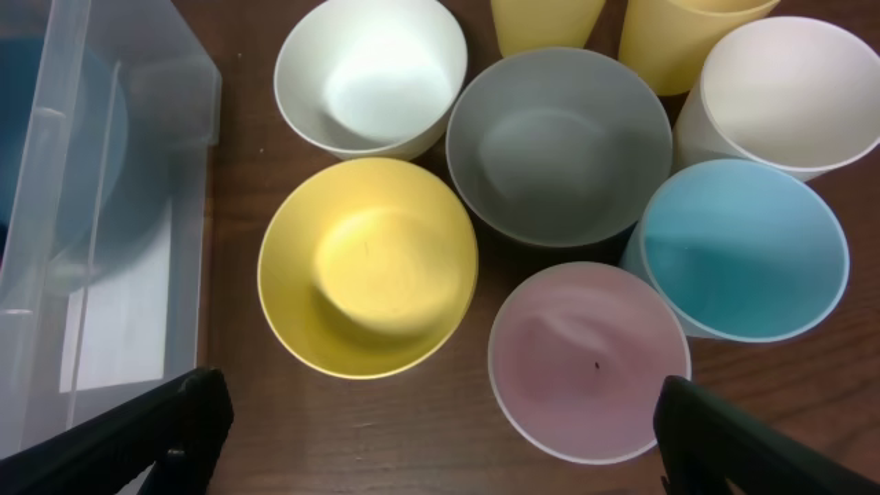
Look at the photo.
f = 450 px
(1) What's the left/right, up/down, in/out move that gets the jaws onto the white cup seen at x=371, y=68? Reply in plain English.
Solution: 47 millimeters to the left, 55 millimeters up and 268 millimeters forward to reach the white cup seen at x=371, y=68.
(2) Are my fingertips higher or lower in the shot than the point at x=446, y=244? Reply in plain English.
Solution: In the shot, the fingertips appear lower than the point at x=446, y=244.
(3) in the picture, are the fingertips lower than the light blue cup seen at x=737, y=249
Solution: Yes.
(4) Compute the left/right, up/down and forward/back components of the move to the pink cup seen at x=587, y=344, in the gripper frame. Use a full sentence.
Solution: Move 84 millimeters to the right, 82 millimeters down and 132 millimeters forward.
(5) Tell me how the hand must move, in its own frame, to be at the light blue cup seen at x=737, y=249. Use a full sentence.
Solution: You'd move 156 millimeters to the right, 26 millimeters down and 138 millimeters forward.
